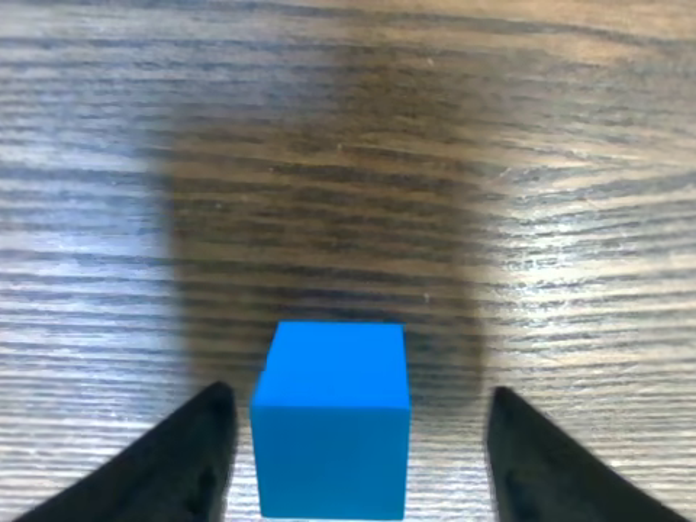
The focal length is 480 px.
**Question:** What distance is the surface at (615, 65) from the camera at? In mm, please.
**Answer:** Somewhere near 80 millimeters.

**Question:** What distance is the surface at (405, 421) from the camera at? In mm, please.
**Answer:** Somewhere near 74 millimeters.

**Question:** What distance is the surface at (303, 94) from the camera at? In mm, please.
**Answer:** Somewhere near 83 millimeters.

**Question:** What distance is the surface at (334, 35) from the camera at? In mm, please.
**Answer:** Somewhere near 79 millimeters.

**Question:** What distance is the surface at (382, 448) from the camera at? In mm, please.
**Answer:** Somewhere near 76 millimeters.

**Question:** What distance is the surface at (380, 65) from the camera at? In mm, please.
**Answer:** Somewhere near 81 millimeters.

